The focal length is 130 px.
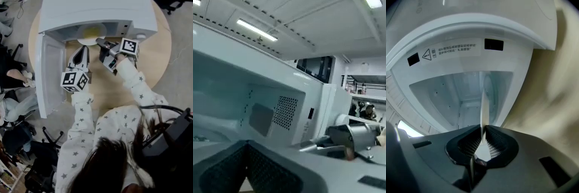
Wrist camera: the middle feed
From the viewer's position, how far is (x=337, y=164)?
0.075 meters

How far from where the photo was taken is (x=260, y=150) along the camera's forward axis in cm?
8.7

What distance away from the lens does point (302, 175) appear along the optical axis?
0.065m

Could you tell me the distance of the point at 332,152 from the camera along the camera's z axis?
16.7 centimetres

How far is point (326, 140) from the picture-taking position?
0.191 meters

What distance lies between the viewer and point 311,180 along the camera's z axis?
6.2 cm

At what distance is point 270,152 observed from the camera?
0.086 meters
